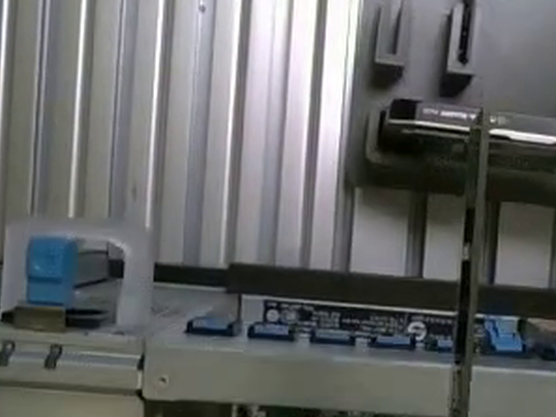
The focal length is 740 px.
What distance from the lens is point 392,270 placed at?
1.291ft

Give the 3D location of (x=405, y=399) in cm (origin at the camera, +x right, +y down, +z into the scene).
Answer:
(3.9, 5.9, 22.1)

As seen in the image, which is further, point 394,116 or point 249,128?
point 249,128

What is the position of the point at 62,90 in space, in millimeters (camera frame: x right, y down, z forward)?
(-111, -61, 411)

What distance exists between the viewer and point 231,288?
15.10 inches

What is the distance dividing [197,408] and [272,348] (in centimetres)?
9.9

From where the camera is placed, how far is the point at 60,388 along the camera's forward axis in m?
0.234

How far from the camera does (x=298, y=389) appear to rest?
22.4 centimetres

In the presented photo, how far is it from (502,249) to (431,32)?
12.2cm

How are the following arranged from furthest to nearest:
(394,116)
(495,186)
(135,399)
(495,186) > (394,116) > (135,399)

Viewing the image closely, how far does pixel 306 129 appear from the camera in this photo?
39.9 cm

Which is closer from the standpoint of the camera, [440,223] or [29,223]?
[29,223]

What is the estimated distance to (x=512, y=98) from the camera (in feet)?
1.248

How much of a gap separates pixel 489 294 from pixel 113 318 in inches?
7.76

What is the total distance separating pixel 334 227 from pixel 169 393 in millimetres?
184

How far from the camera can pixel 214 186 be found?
40.1 centimetres

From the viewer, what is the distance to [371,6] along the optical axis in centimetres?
39.3
